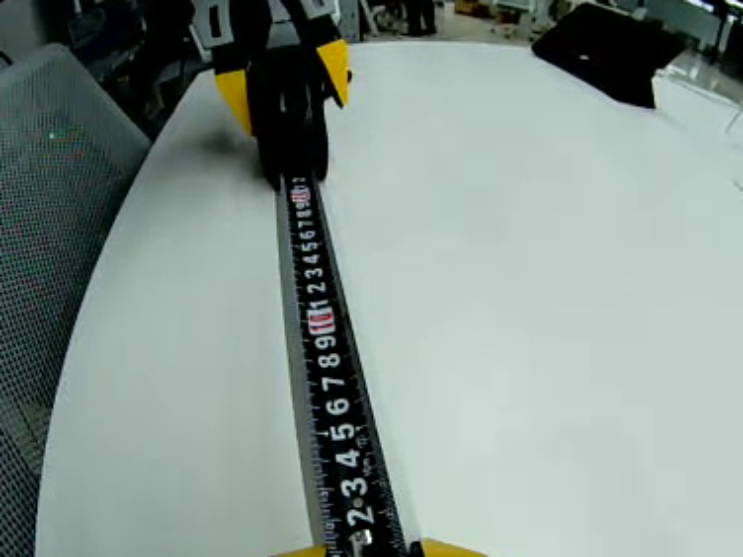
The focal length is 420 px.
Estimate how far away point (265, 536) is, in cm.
13.0
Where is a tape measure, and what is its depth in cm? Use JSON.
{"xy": [362, 534], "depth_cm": 11.9}
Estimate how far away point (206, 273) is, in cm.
20.8
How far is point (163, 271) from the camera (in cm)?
21.1
